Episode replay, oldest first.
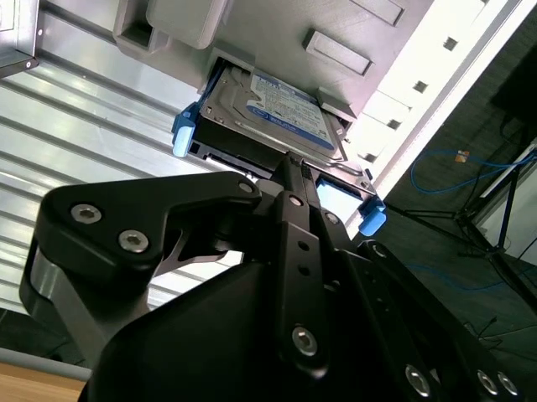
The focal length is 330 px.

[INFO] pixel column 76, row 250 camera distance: 0.069 meters
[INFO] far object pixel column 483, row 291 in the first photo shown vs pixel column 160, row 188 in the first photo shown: Pixel column 483, row 291 in the first photo shown
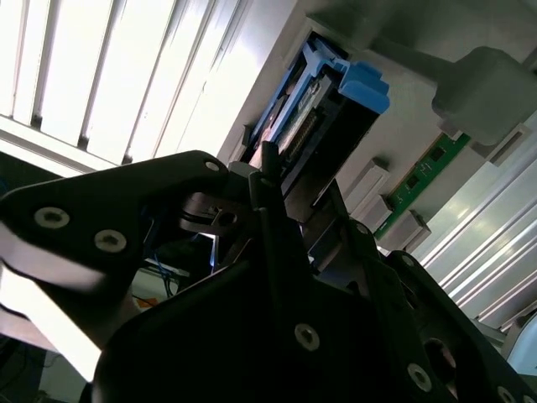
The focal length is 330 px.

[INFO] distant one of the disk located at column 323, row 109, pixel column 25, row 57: Pixel column 25, row 57
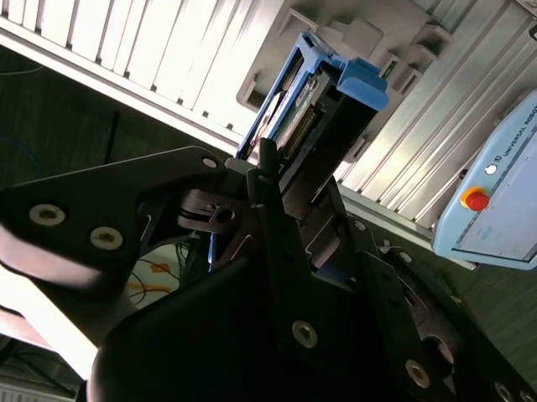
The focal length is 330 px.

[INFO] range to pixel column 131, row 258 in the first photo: 0.070 meters
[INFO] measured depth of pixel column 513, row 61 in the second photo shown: 0.117 meters
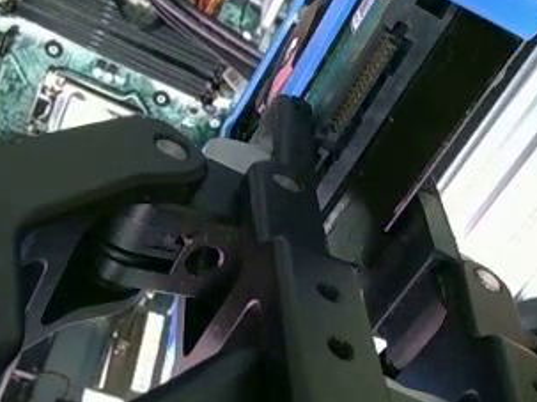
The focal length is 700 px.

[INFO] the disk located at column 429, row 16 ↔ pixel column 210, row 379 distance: 0.081 meters
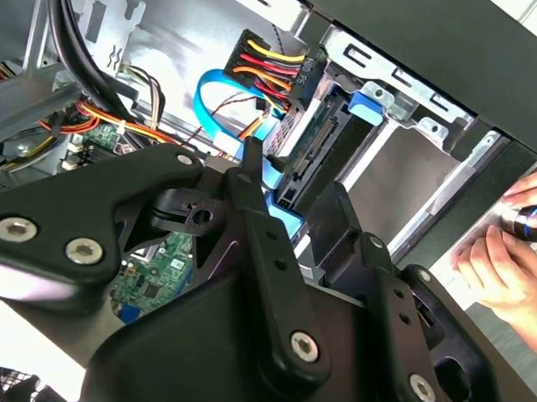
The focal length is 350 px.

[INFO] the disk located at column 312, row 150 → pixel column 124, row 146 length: 0.193 meters
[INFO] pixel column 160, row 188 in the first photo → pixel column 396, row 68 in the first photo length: 0.268 meters
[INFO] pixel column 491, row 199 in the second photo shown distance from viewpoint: 0.313 meters
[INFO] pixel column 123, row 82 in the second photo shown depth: 0.263 meters
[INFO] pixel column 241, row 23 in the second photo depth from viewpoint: 0.239 meters
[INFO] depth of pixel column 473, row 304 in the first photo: 1.654 meters
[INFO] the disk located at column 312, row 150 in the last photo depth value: 0.186 meters
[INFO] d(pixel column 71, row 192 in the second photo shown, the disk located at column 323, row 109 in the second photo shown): 0.085 meters
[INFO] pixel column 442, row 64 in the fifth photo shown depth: 0.145 meters
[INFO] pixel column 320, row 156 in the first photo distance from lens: 0.181 meters
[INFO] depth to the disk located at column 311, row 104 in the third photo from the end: 0.137 meters
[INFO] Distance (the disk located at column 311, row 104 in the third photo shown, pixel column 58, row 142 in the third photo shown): 1.568 meters
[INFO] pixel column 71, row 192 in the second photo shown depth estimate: 0.076 meters
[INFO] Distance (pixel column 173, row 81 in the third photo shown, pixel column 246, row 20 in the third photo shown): 0.130 meters
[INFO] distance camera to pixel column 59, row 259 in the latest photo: 0.062 meters
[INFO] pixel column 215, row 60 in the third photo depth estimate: 0.449 meters
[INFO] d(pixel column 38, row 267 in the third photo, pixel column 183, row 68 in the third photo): 0.442 meters
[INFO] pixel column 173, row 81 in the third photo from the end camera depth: 0.466 meters
